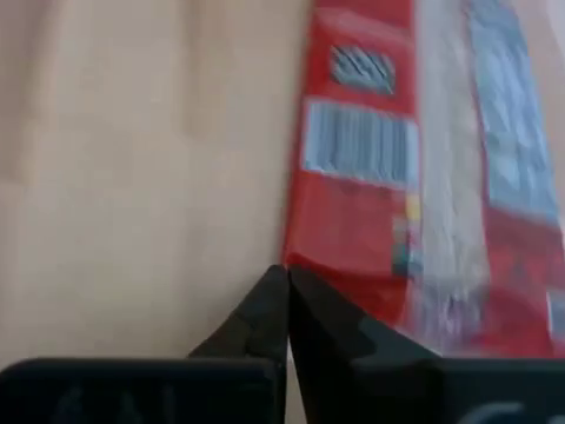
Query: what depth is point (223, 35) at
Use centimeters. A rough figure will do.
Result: Estimated at 14 cm.
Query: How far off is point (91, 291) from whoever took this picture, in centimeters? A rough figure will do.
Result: Its depth is about 10 cm.
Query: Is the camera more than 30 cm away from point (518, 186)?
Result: no
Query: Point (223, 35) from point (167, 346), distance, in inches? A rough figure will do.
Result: The distance is about 4 in.
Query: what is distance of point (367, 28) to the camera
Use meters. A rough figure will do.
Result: Its depth is about 0.15 m.
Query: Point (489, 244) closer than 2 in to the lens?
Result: no
